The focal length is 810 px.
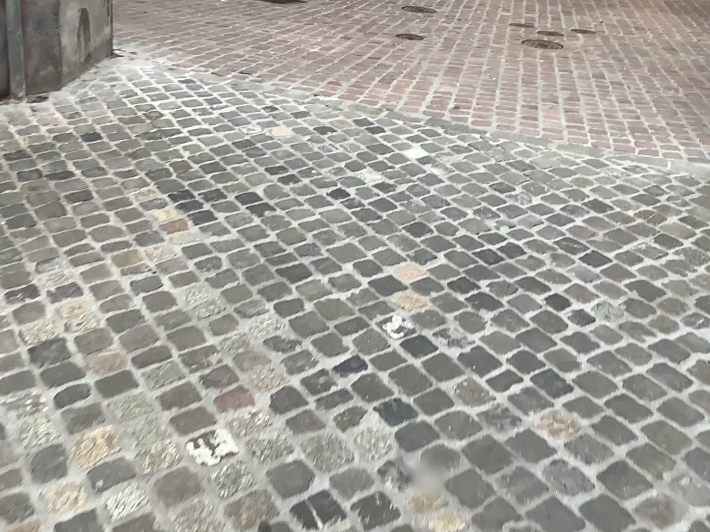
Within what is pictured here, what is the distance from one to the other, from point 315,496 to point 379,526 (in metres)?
0.16

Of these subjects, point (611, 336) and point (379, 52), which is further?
point (379, 52)

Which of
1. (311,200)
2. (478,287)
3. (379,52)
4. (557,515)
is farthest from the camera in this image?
(379,52)

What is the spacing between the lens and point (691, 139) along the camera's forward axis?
3820mm

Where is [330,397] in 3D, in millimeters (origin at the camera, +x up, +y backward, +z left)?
(-333, -2064, 62)

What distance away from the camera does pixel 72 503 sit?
1753mm

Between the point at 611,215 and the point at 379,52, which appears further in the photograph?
the point at 379,52

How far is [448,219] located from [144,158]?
1265mm

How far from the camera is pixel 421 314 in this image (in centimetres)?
239

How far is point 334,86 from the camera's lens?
4174 mm

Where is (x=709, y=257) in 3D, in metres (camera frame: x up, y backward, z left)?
(0.03, -2.76, -1.22)

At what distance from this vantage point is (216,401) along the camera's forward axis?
6.69 ft

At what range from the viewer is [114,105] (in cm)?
373

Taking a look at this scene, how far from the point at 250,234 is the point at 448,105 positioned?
1675 mm

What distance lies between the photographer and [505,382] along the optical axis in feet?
6.99

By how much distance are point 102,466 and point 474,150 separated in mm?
2158

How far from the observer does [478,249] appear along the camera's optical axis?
273cm

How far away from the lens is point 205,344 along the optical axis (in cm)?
223

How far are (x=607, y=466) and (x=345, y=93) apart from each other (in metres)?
2.64

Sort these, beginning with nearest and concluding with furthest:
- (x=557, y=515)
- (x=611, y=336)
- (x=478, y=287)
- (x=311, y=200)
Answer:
(x=557, y=515)
(x=611, y=336)
(x=478, y=287)
(x=311, y=200)

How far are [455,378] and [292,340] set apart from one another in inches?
18.2

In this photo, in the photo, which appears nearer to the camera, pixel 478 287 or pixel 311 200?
pixel 478 287

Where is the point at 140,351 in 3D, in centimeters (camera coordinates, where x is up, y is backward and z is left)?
(-23, -220, 58)
